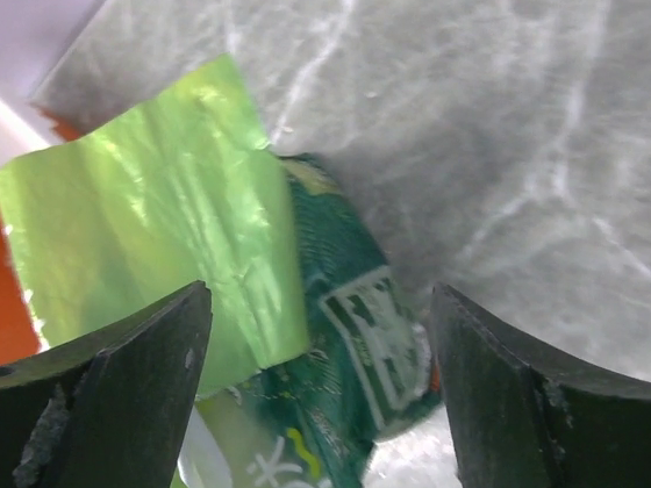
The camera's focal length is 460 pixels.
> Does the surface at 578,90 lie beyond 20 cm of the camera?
yep
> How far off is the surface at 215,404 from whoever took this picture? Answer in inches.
About 8.1 in.
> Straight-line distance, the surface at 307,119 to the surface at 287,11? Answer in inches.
Around 3.6 in.
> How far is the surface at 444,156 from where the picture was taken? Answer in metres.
It's 0.288 m away.
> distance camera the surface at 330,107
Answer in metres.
Somewhere near 0.337 m.
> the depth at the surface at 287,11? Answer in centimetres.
Depth: 35.8 cm.
